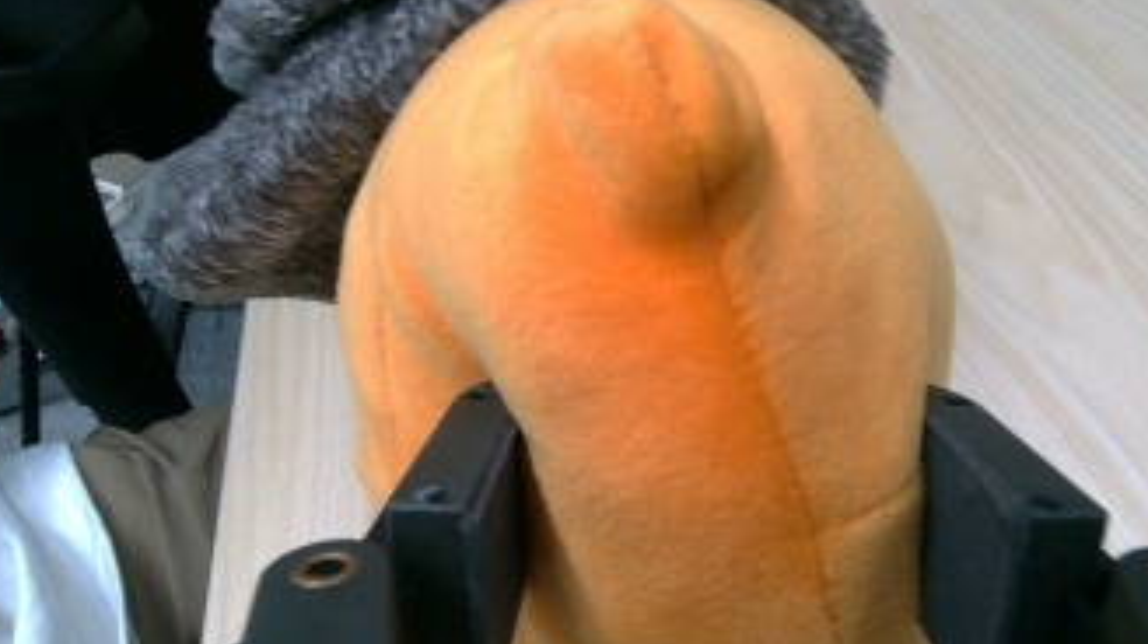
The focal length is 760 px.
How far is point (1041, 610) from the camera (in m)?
0.07
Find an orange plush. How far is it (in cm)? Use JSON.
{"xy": [645, 239], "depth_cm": 7.4}
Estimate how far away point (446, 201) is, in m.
0.08
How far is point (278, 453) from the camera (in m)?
0.22
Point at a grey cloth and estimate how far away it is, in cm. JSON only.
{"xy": [330, 26], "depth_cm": 13.4}
